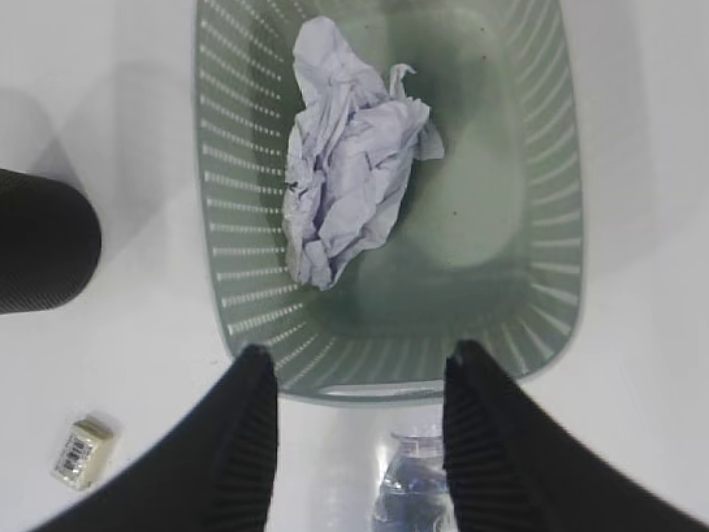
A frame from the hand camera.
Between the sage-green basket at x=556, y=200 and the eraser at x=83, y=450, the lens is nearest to the sage-green basket.
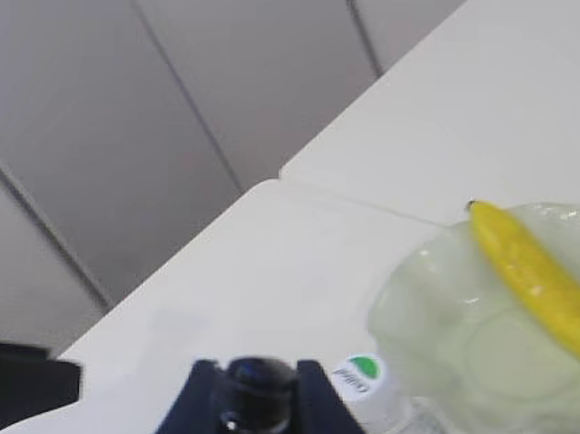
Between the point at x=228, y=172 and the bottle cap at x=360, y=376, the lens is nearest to the bottle cap at x=360, y=376.
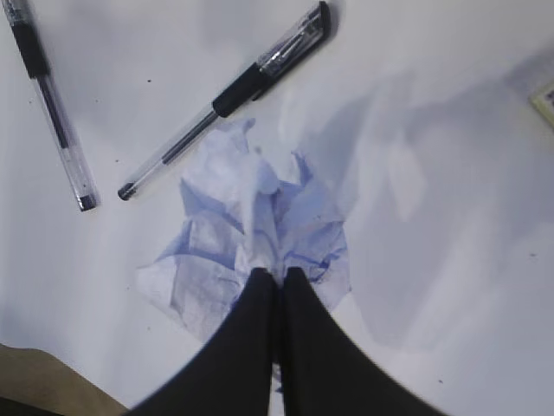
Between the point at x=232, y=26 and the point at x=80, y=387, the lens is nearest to the point at x=232, y=26.
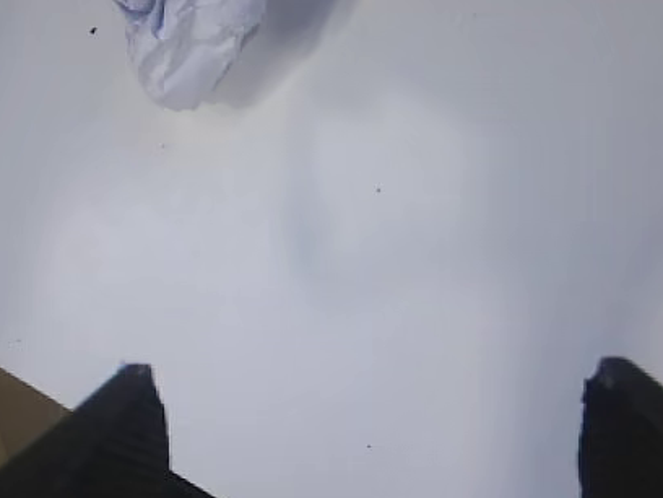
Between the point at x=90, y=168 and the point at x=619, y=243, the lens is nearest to the point at x=619, y=243.
